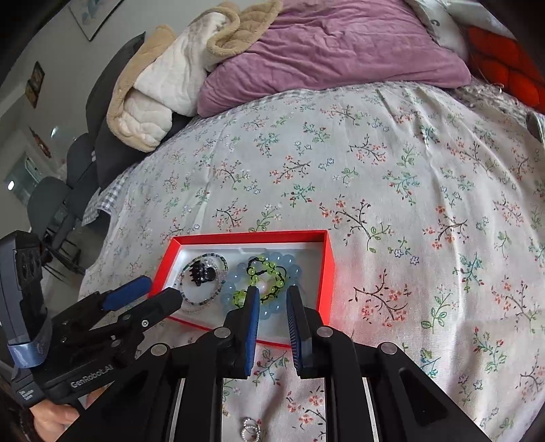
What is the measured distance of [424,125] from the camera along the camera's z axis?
0.691ft

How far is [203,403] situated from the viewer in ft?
0.14

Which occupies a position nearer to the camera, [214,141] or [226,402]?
[226,402]

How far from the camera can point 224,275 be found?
19.4 centimetres

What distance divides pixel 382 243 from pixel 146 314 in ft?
0.69

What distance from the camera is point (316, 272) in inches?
6.29

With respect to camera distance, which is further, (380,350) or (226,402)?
(226,402)

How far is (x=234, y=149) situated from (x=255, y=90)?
26.3 cm

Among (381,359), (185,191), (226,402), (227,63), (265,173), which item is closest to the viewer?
(381,359)

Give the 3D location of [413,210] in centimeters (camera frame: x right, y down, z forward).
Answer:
(15.0, -3.1, 18.8)

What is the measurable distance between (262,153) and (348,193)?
6.30 inches

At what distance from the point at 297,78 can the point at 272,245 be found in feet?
1.56

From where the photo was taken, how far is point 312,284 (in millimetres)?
156

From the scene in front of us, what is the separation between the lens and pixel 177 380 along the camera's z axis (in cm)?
6.0

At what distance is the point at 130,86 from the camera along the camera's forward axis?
1.421ft

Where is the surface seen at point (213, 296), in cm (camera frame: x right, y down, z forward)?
(-5.7, 5.4, 18.7)

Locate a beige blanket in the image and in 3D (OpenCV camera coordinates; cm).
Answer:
(153,85), at (-38.4, -49.5, 45.4)

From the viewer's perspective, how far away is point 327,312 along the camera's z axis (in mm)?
159
